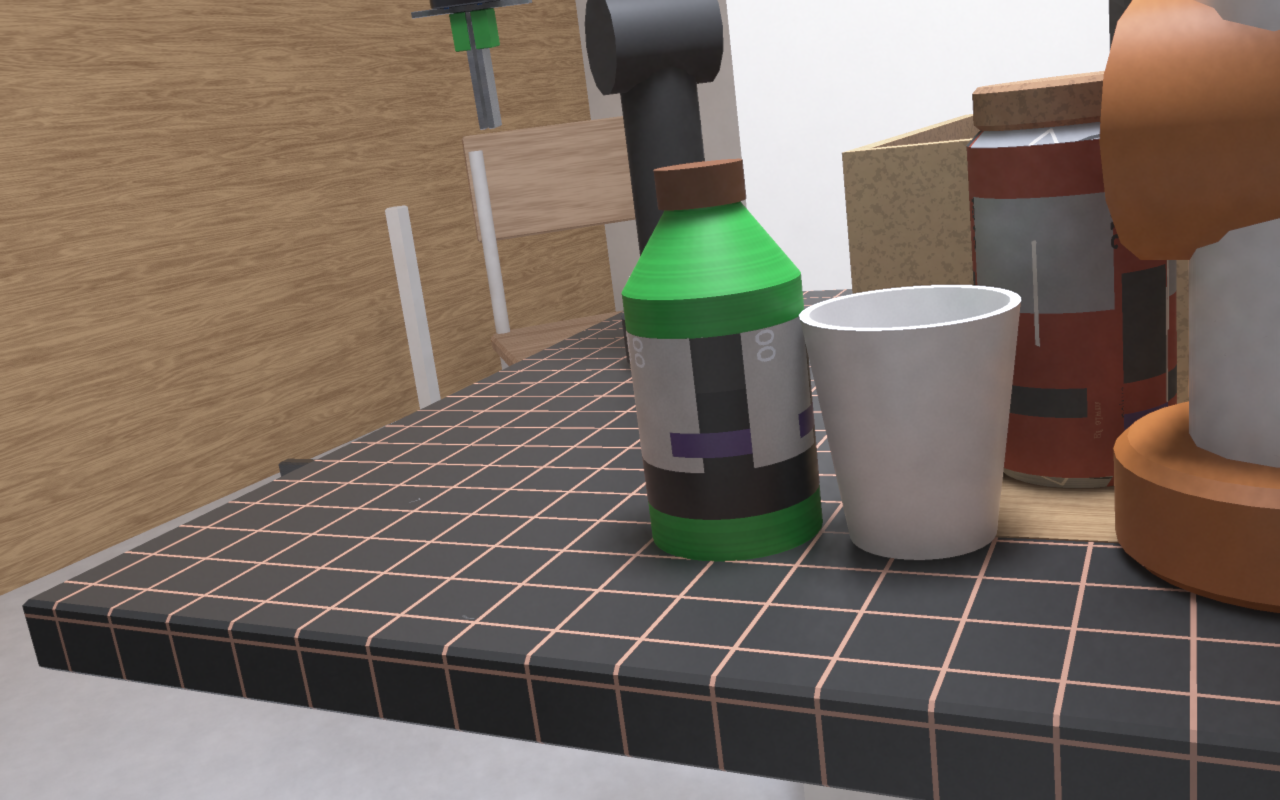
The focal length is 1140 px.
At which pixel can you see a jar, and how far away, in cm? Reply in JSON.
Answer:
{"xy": [1065, 282], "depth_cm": 38.4}

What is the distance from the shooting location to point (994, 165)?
1.281ft

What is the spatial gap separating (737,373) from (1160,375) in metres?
0.15

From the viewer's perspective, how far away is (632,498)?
0.46m

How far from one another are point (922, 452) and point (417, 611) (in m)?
0.17

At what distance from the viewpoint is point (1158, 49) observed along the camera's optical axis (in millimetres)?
301

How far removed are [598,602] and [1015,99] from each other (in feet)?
0.71

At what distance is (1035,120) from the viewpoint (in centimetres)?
37.7

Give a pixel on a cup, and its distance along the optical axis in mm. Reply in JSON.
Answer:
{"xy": [916, 412], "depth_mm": 345}

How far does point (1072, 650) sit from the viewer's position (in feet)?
0.98

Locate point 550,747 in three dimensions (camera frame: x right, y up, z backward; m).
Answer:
(-0.128, -0.497, -1.629)

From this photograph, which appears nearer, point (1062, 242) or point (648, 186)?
point (1062, 242)

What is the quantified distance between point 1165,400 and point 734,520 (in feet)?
0.52

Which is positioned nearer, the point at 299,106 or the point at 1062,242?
the point at 1062,242

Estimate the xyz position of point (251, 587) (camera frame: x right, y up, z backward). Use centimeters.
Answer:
(-14.1, -6.8, -41.5)

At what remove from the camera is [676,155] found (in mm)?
639

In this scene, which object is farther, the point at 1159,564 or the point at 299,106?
the point at 299,106

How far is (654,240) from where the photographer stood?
380 mm

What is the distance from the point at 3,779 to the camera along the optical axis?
1.73m
